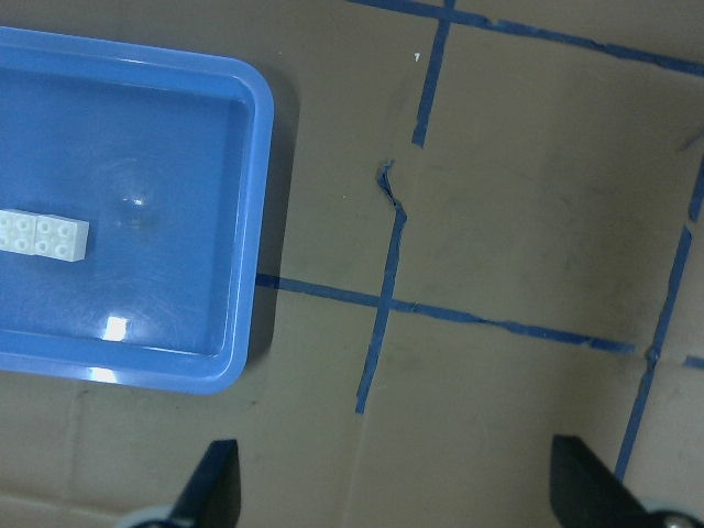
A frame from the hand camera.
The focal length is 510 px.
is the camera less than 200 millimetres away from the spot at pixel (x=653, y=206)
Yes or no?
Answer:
No
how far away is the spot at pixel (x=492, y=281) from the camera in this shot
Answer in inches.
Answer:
17.0
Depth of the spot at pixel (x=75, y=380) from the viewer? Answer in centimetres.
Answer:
44.5
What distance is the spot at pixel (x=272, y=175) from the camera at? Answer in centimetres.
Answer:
42.0
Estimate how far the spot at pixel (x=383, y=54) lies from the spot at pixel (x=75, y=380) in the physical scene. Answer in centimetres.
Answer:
38.3
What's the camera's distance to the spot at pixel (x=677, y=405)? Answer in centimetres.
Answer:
44.6
